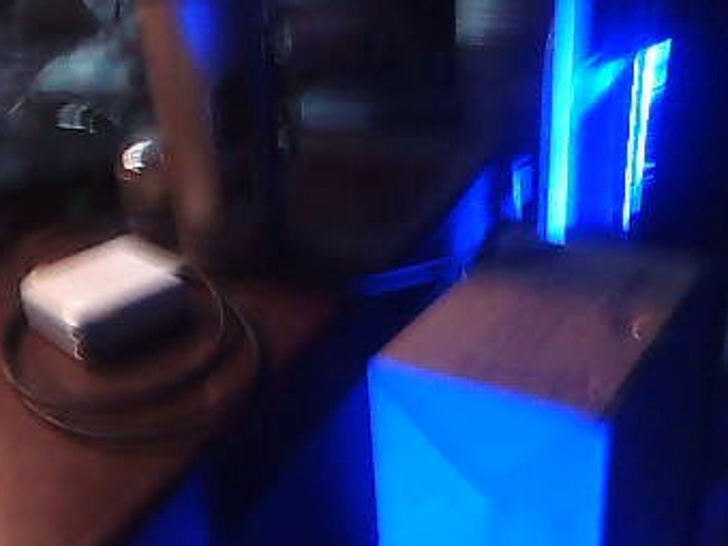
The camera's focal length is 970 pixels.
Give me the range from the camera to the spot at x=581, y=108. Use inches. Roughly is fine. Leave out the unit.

31

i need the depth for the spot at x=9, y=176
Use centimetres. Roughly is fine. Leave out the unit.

76

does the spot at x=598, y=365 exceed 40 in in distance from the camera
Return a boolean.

False

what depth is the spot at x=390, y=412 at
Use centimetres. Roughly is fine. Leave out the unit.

47

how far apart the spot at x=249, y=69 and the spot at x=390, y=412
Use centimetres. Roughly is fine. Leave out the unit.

24

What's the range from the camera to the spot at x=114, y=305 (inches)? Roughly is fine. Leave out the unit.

22

